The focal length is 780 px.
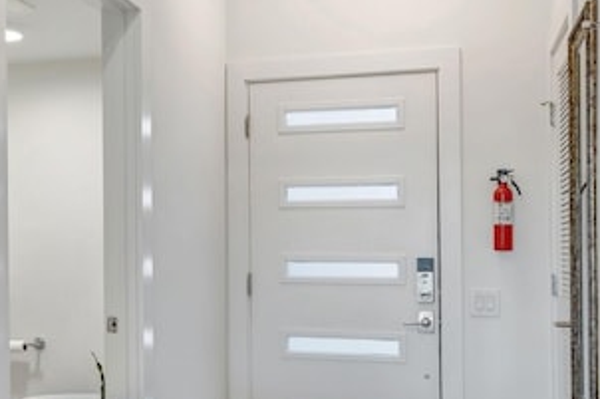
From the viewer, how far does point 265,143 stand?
4005 mm

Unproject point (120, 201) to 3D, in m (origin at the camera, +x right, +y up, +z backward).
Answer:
(-0.66, -0.01, -2.81)

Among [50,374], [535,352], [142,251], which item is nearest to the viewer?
[142,251]

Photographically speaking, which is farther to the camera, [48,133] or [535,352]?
[48,133]

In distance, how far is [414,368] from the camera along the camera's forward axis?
380 cm

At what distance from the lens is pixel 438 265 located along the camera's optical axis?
380 centimetres

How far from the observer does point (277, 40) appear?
4017 mm

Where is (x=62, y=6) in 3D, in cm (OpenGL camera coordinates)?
(-114, 93, -371)

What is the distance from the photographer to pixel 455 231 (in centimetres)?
379

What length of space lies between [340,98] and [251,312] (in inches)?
46.0

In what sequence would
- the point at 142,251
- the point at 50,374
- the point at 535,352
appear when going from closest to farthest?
the point at 142,251 → the point at 535,352 → the point at 50,374

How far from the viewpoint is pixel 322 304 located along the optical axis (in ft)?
12.8

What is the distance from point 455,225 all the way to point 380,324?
0.60 meters

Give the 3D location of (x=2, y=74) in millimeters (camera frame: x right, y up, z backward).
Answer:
(-766, 324, -1966)

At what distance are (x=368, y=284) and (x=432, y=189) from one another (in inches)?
21.7

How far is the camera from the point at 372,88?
3.93m

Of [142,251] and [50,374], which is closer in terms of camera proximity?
[142,251]

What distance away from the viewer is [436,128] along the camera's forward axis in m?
3.85

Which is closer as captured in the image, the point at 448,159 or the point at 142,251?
the point at 142,251

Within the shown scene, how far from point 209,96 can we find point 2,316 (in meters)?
2.04

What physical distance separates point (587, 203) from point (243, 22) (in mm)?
2071

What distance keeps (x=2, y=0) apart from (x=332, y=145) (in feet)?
7.15

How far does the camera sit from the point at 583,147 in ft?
9.05
